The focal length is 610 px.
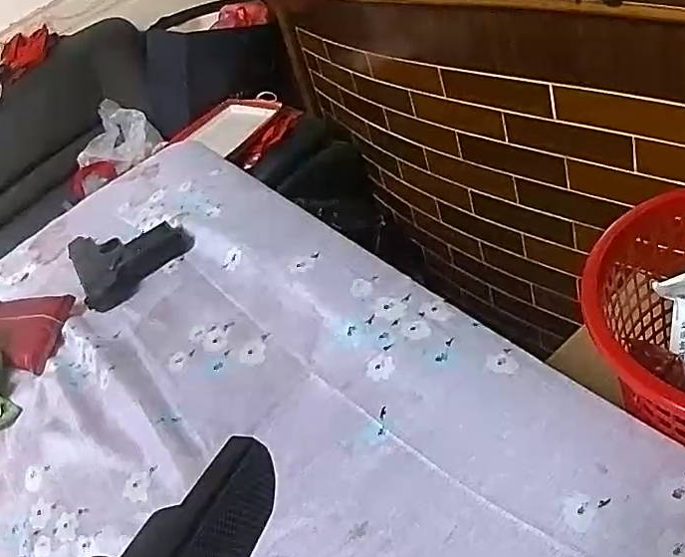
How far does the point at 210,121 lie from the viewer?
4.385 ft

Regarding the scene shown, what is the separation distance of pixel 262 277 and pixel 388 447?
8.30 inches

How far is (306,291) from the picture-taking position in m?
0.457

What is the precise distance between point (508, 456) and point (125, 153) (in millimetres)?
1251

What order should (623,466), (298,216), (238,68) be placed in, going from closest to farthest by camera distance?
(623,466)
(298,216)
(238,68)

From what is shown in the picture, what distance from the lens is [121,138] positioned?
137.3 centimetres

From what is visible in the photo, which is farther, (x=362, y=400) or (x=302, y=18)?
(x=302, y=18)

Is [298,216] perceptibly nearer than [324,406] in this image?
No

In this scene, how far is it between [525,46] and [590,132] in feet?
0.434

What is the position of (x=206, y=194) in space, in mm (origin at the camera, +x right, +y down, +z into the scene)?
(-147, -87, 639)

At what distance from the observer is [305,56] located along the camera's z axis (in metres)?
1.319

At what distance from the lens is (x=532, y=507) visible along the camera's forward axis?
269 millimetres

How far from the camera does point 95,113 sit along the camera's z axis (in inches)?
56.62

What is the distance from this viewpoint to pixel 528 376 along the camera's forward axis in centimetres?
33.4

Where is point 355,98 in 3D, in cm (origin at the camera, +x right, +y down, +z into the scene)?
(1.6, -33.7, 112.3)

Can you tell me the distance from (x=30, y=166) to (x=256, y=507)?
1543 millimetres

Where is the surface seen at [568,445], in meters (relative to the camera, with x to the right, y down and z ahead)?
(0.111, 0.086, 0.286)

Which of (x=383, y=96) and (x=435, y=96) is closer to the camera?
(x=435, y=96)

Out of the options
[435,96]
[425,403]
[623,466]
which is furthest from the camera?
[435,96]

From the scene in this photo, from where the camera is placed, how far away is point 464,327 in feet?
1.255

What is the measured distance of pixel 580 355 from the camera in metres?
0.500

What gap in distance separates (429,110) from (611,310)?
636 millimetres

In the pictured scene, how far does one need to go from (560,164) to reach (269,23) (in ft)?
2.890
